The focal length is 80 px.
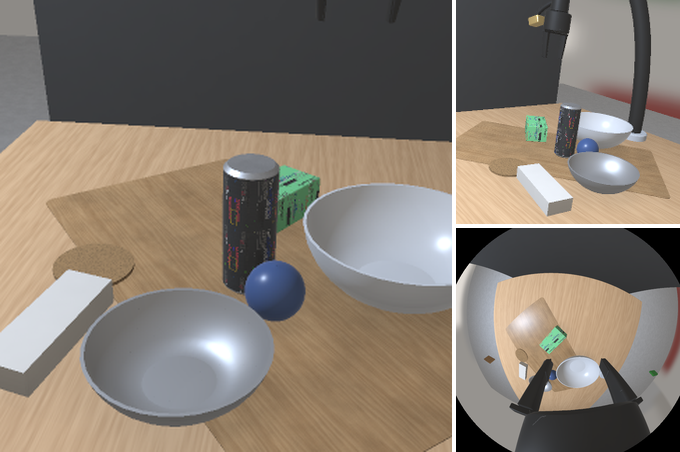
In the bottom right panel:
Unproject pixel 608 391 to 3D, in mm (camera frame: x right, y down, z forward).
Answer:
(1183, 1498, 1703)

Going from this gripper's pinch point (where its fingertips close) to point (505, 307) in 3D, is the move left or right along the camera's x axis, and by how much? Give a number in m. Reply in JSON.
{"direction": "left", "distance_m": 0.341}

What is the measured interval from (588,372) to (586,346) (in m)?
0.15

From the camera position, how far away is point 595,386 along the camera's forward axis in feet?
1.45

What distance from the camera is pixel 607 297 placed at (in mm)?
265

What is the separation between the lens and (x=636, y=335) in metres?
1.12

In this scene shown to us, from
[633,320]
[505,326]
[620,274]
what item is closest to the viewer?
[620,274]

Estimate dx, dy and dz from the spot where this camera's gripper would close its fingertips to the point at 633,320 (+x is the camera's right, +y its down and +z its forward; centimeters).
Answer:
(31.9, -13.4, 17.7)

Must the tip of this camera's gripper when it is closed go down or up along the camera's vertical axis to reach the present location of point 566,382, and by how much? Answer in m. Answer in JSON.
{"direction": "down", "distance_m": 0.186}

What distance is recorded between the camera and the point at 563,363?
0.35 meters

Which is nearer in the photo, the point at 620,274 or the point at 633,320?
the point at 620,274

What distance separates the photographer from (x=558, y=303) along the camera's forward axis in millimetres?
287

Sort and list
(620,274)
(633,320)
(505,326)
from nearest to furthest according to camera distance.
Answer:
1. (620,274)
2. (633,320)
3. (505,326)

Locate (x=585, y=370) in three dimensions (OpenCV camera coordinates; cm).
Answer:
(9.4, 16.4, 38.2)

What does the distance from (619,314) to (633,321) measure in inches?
4.17

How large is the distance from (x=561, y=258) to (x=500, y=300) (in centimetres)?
38.0

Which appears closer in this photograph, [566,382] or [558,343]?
[558,343]

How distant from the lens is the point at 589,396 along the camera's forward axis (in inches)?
19.33

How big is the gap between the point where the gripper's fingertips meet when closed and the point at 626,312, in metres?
0.35

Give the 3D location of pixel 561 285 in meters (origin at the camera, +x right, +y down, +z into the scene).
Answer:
(-0.027, -0.220, 0.260)

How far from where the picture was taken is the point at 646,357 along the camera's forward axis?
1283 millimetres

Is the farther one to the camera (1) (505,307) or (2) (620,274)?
(1) (505,307)

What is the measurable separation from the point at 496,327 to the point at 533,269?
41.9 centimetres

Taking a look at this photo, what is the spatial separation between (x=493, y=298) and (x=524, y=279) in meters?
1.79

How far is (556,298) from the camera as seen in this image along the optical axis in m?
0.28

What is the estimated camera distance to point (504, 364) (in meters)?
0.43

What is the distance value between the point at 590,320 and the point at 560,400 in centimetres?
66.6
